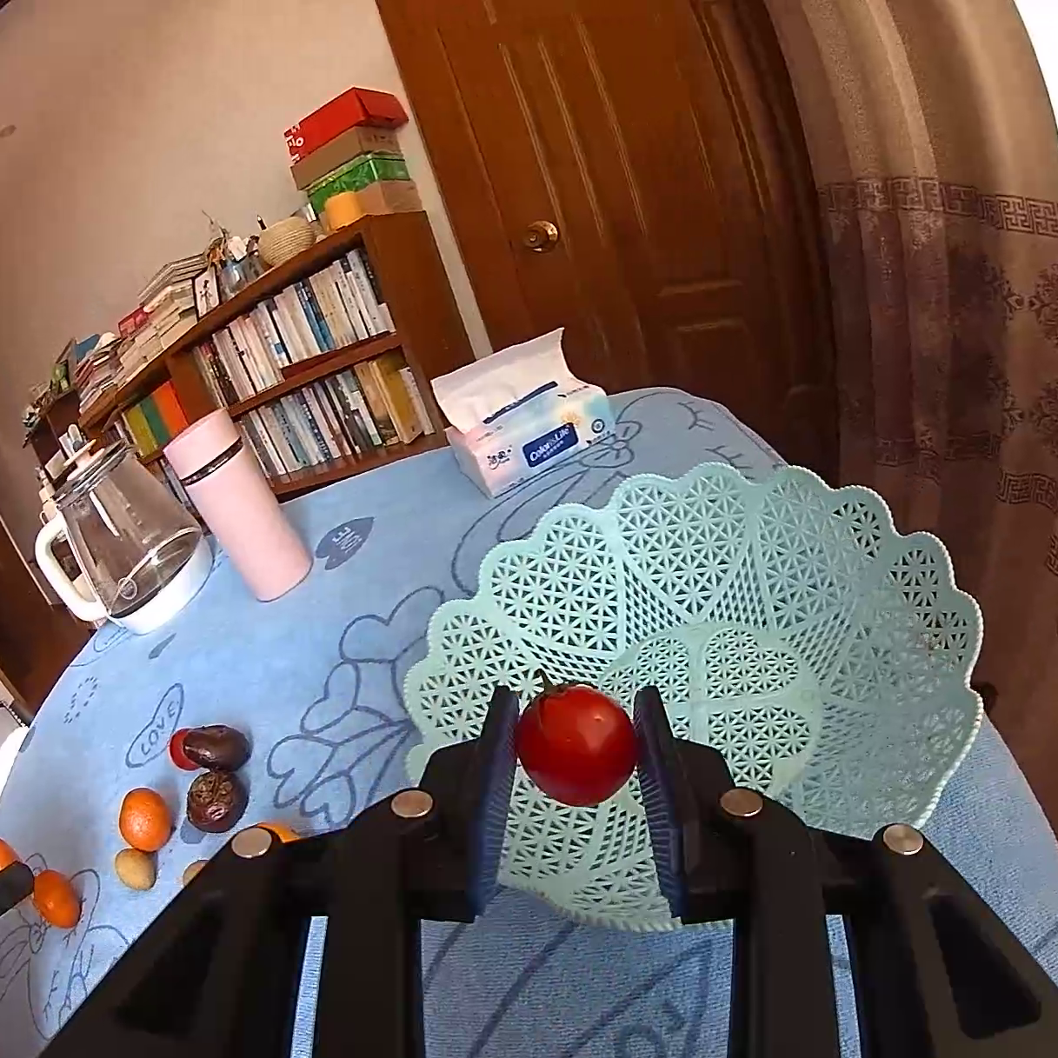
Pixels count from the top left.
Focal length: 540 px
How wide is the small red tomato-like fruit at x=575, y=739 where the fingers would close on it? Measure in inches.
1.1 in
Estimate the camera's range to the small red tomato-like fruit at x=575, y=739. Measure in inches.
4.4 in
